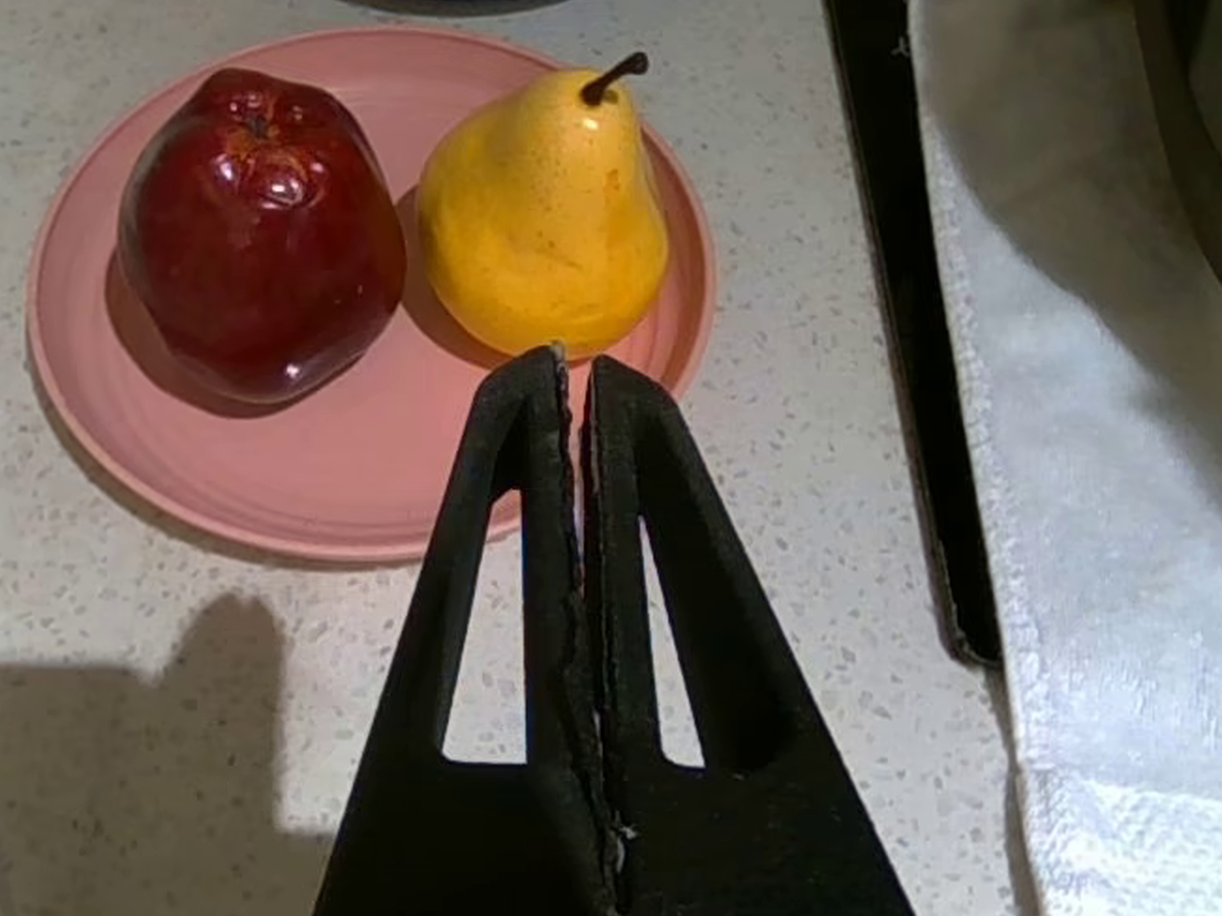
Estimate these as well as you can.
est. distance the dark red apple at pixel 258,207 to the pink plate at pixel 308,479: 7.7cm.
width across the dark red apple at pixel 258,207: 6.6cm.
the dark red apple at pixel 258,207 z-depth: 27.7cm.
